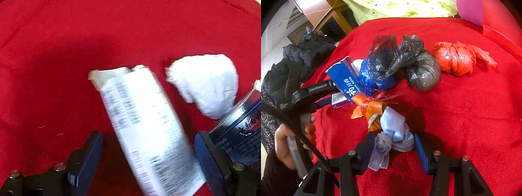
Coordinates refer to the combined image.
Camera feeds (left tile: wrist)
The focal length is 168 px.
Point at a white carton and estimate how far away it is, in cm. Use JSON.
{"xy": [148, 132], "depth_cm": 10.5}
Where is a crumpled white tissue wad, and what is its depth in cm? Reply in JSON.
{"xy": [205, 83], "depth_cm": 13.1}
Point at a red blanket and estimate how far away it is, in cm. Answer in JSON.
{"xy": [39, 39], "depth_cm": 14.4}
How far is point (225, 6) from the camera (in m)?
0.29
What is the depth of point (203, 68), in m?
0.13
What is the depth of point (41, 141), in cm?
10.2
